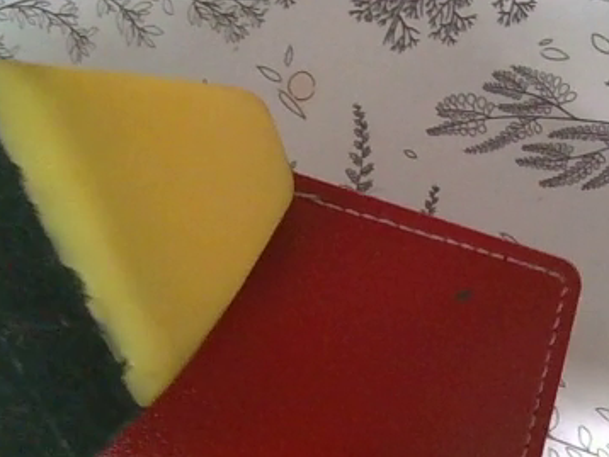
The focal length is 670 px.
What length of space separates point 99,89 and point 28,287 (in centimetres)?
1.9

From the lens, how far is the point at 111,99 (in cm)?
6.6

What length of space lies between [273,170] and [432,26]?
0.085m

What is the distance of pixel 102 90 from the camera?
2.59 inches

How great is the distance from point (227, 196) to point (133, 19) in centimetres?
13.0

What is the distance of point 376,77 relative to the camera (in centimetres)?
16.2

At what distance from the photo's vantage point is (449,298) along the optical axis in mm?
100

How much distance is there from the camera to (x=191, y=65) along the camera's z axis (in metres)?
0.184

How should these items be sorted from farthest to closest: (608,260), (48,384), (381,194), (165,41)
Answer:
(165,41)
(381,194)
(608,260)
(48,384)

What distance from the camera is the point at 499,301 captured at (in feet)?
0.331

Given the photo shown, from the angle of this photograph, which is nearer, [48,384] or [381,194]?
[48,384]

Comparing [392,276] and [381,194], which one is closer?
[392,276]

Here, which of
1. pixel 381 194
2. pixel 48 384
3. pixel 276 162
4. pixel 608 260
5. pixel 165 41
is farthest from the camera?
pixel 165 41

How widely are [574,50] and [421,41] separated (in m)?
0.035

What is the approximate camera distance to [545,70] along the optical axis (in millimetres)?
146

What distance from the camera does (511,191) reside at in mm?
148

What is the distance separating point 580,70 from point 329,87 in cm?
6.0

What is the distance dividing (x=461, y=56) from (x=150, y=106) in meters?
0.102

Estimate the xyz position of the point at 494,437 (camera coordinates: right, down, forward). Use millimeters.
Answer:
(29, 33, 99)

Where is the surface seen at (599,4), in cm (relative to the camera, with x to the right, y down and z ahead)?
(6.5, -4.9, 14.1)

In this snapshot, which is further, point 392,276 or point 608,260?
point 608,260

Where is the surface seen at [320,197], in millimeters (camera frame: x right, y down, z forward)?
(3, -4, 100)

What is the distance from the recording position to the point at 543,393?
10.1cm
